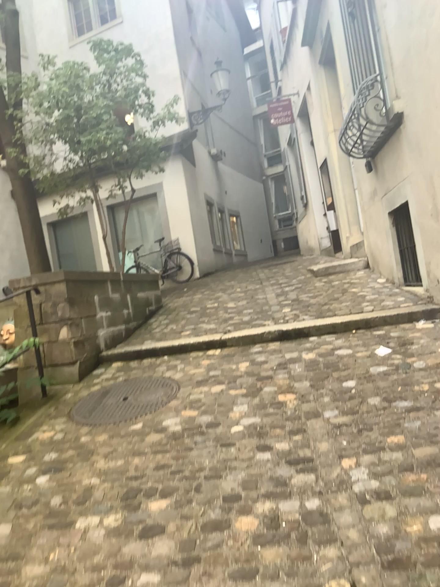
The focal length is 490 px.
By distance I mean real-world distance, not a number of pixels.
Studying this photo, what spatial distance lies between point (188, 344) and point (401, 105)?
256cm

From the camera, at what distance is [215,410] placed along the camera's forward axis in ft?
9.16

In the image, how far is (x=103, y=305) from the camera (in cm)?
437

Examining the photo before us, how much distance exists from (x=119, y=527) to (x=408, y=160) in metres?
3.38

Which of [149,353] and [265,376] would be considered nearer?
[265,376]

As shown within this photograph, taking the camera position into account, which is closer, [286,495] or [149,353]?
[286,495]

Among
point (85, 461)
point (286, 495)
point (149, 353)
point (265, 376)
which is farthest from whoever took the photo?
point (149, 353)

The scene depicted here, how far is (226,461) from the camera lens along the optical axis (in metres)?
2.27

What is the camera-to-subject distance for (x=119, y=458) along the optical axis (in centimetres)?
243

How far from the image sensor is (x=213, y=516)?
190 cm

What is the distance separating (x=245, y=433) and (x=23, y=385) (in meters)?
1.82

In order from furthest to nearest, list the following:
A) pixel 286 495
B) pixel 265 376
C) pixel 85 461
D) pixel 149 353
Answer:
pixel 149 353 → pixel 265 376 → pixel 85 461 → pixel 286 495

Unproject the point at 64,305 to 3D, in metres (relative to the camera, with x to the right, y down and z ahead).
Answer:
(-1.24, 0.14, 3.92)

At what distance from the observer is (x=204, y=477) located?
7.11ft

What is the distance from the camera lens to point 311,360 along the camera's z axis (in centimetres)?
331

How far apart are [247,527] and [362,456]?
0.62 metres

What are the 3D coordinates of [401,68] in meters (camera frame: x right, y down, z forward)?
(1.36, -1.62, 3.64)

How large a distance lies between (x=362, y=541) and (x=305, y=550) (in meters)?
0.20

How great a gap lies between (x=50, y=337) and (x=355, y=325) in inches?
93.8

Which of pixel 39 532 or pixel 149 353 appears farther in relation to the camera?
pixel 149 353

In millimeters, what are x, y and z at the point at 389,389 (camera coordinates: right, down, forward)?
(929, 559, 2666)

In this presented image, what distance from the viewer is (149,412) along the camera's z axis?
2.90 metres

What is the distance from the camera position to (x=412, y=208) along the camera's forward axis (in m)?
3.94
